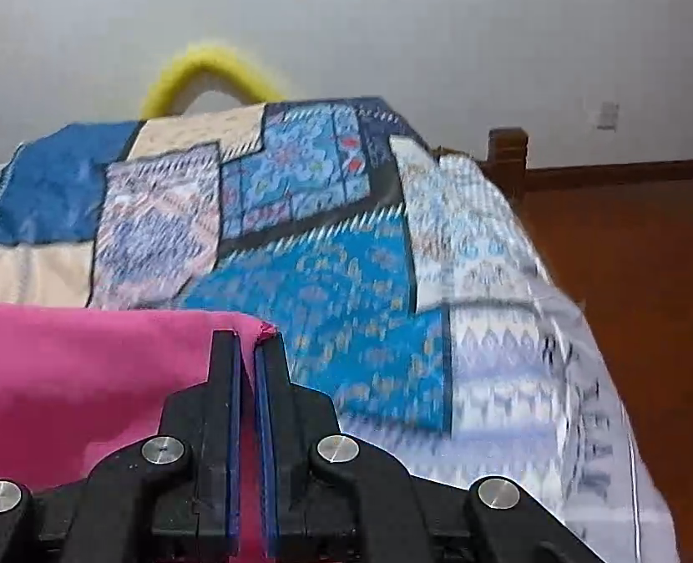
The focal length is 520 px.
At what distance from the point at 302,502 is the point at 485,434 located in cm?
33.6

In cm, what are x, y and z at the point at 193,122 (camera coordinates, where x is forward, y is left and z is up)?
(74.4, 23.3, 24.6)

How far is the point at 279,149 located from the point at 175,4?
928 millimetres

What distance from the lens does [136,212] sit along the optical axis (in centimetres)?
65.1

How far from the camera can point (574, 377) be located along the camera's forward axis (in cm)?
41.2

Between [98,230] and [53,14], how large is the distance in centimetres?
106.7

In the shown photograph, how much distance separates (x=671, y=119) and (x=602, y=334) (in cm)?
96.7

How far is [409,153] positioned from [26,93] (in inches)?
55.22

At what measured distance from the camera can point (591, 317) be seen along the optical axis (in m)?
1.24

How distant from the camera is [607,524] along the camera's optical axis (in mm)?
330

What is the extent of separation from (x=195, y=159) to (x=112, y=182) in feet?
0.42

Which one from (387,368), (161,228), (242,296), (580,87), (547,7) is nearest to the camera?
(387,368)

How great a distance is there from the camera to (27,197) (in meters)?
0.65

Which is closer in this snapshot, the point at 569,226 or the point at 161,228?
the point at 161,228

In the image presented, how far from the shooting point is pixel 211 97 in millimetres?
1420

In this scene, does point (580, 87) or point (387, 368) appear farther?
point (580, 87)

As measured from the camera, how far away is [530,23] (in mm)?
1344

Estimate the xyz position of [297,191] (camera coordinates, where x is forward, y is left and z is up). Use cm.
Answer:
(61.7, 5.9, 10.9)

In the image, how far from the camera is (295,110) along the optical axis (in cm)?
70.0

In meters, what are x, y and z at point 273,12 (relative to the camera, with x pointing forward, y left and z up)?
(1.289, 0.181, 0.746)

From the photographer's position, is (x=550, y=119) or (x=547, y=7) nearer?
(x=547, y=7)

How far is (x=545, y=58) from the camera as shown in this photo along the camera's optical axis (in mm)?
1415

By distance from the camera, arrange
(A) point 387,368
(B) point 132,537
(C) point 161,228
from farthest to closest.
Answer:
(C) point 161,228 > (A) point 387,368 > (B) point 132,537
